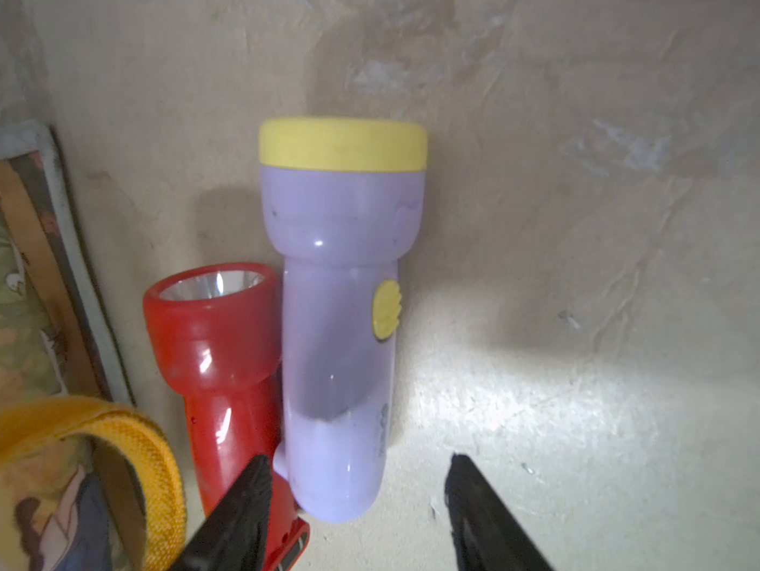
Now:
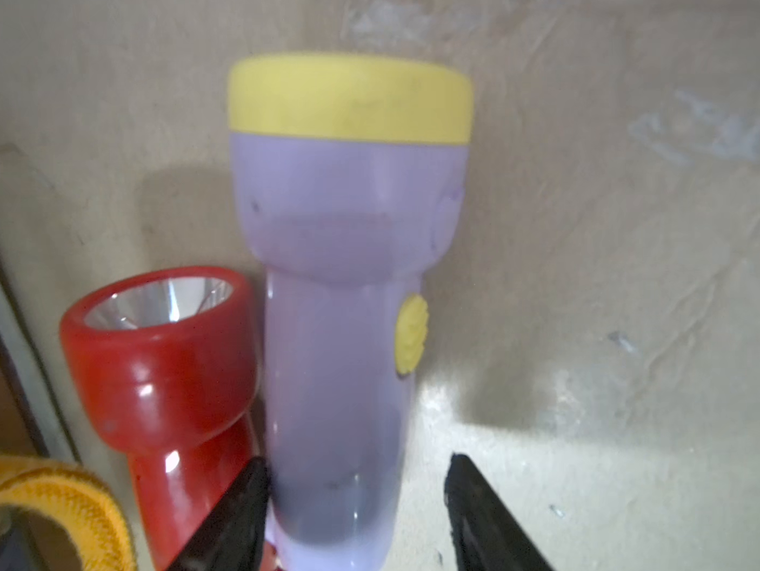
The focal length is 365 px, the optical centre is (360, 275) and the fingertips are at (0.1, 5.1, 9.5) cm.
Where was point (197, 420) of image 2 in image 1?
[237, 371]
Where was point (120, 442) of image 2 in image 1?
[180, 385]
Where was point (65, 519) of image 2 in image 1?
[135, 458]
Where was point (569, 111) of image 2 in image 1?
[514, 137]
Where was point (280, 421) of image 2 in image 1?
[297, 369]
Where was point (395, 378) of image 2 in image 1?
[375, 341]
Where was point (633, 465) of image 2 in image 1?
[588, 427]
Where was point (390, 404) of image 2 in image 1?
[372, 360]
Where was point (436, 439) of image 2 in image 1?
[425, 404]
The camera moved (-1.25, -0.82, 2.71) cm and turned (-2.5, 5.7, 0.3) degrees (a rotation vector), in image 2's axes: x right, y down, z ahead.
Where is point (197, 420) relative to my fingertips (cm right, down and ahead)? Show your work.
Same point in image 1: (237, 371)
Lens distortion: small
Corrected for the turn = (237, 371) rotated by (2.5, -5.7, -0.3) degrees = (197, 358)
Shift in y = 358 − 420 = -62 px
Pixels from centre = 358 − 275 = 83 px
Depth = (focal length × move down − pixels from centre × move ahead) / shift = (365 × (-0.82) − 83 × 2.71) / (-62) = (-299.3 − 224.93) / (-62) = -524.23 / (-62) = 8.5 cm
Right of the camera ≈ -3.8 cm
Down from the camera ≈ 3.1 cm
From the fingertips = (right, down, depth) − fingertips = (-3.8, 3.1, 8.5) − (0.1, 5.1, 9.5) = (-3.9, -2.0, -1.0) cm
Between the fingers? no
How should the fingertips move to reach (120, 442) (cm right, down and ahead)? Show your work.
Same point in image 1: (180, 385)
Lens distortion: small
Corrected for the turn = (180, 385) rotated by (2.5, -5.7, -0.3) degrees = (136, 375)
Shift in y = 375 − 442 = -67 px
Pixels from centre = 375 − 275 = 100 px
Depth = (focal length × move down − pixels from centre × move ahead) / shift = (365 × (-0.82) − 100 × 2.71) / (-67) = (-299.3 − 271) / (-67) = -570.3 / (-67) = 8.5 cm
Right of the camera ≈ -5.6 cm
Down from the camera ≈ 3.6 cm
From the fingertips = (right, down, depth) − fingertips = (-5.6, 3.6, 8.5) − (0.1, 5.1, 9.5) = (-5.7, -1.5, -1.0) cm
Between the fingers? no
